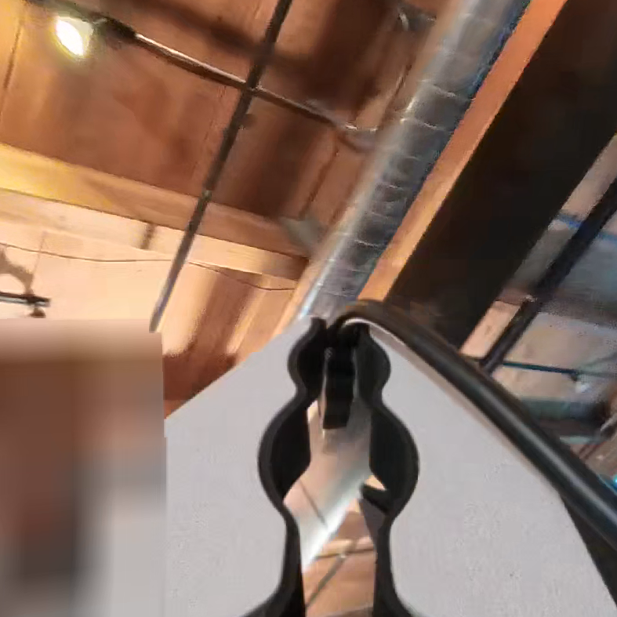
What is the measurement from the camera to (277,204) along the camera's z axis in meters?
3.213

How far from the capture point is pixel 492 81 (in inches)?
106.74

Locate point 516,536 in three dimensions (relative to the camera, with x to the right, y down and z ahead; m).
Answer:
(0.027, 0.029, 0.075)

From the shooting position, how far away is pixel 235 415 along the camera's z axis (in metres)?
0.101

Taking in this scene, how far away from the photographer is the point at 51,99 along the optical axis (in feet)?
8.319

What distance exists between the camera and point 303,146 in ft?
10.104

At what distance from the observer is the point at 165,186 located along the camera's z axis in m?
2.921

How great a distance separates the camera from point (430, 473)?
8.7 centimetres

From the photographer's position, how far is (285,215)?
10.718ft

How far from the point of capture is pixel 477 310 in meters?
2.918
